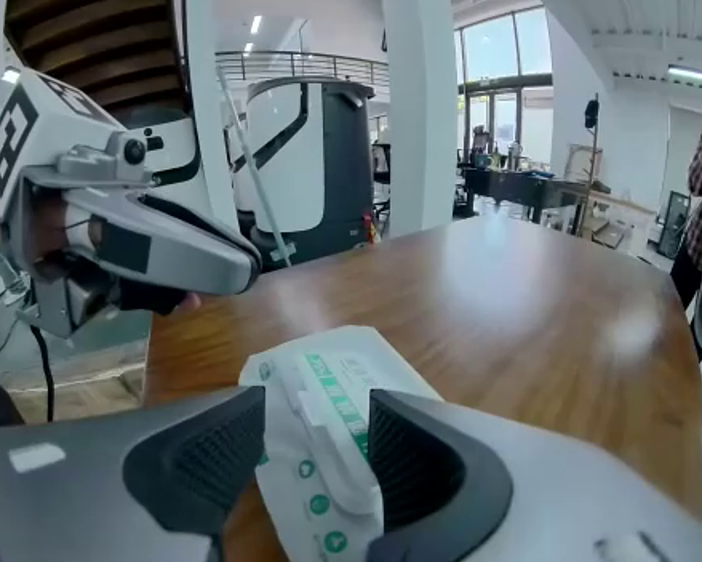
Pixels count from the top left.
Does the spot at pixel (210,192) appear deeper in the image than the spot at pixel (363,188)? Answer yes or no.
no
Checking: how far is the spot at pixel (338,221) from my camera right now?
52.0 inches
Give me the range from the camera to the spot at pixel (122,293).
4.5 inches
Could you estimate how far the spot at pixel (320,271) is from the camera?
16.1 inches
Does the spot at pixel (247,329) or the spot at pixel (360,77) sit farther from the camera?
the spot at pixel (360,77)
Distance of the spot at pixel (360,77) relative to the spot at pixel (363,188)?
264.6 inches
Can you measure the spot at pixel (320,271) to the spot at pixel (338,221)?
38.0 inches
